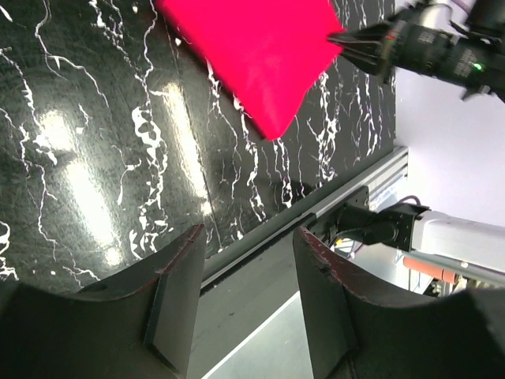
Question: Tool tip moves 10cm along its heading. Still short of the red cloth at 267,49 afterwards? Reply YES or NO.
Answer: YES

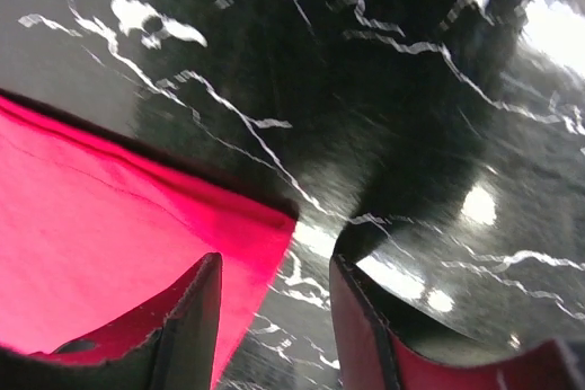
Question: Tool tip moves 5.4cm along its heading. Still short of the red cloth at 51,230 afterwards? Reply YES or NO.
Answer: NO

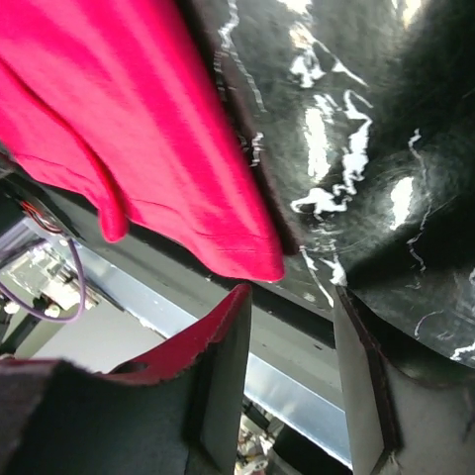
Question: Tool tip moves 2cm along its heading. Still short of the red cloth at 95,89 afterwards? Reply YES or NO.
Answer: YES

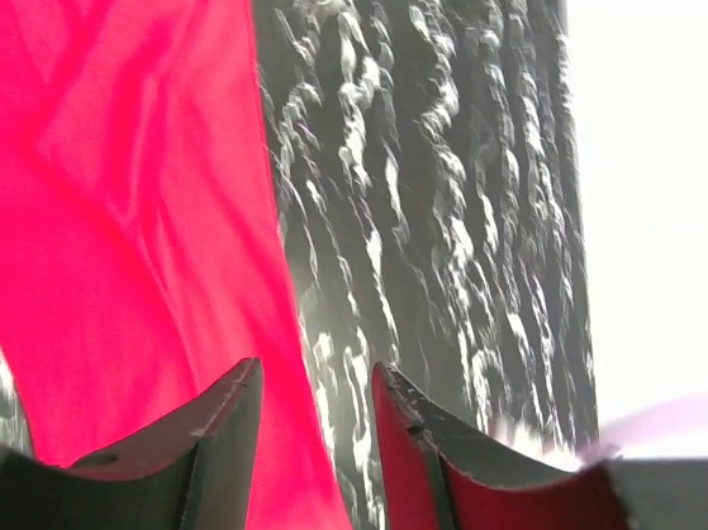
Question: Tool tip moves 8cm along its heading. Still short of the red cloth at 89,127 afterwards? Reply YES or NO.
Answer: YES

